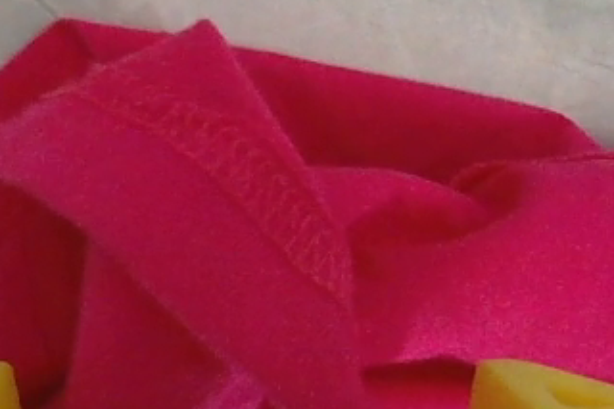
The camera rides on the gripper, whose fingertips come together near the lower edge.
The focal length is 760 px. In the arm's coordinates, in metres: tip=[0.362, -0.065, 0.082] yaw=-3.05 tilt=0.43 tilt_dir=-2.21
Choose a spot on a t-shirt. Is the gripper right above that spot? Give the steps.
T-shirt: pixel (231, 229)
Spot straight below the gripper: (239, 393)
Offset right in the image ≈ 0.001 m
Offset up in the image ≈ 0.020 m
Image right, in the arm's axes = (cos(yaw), sin(yaw)) = (cos(-3.05), sin(-3.05)) = (-0.996, -0.091)
Image up, in the arm's axes = (-sin(yaw), cos(yaw)) = (0.091, -0.996)
Move = offset right * image right + offset up * image up = 0.001 * (-0.996, -0.091) + 0.020 * (0.091, -0.996) = (0.001, -0.020) m
New position = tip + move = (0.362, -0.065) + (0.001, -0.020) = (0.363, -0.085) m
Length of the move = sqrt(0.001^2 + (-0.020)^2) = 0.02002 m
Lined up (within 0.02 m)? 0.02002 >= 0.02, so no
